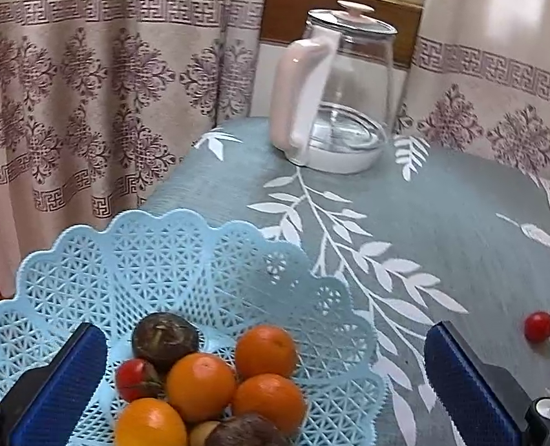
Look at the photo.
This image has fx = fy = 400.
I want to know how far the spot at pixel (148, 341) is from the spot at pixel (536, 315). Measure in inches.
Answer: 12.6 in
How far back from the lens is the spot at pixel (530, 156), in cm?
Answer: 62.5 cm
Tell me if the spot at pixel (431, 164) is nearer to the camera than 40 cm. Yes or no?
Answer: No
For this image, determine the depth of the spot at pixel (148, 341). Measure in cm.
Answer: 22.0 cm
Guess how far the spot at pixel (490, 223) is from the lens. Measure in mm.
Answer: 444 mm
